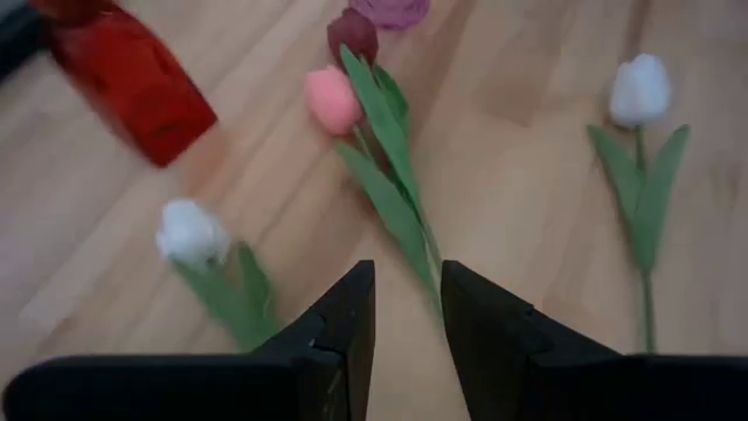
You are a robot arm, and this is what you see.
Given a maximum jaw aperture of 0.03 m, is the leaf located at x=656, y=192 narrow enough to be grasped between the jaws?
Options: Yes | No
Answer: Yes
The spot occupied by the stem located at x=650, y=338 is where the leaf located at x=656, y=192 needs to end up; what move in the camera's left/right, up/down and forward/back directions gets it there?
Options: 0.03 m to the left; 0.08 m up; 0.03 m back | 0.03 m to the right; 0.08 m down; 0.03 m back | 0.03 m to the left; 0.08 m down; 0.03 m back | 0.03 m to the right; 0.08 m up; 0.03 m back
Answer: 0.03 m to the left; 0.08 m down; 0.03 m back
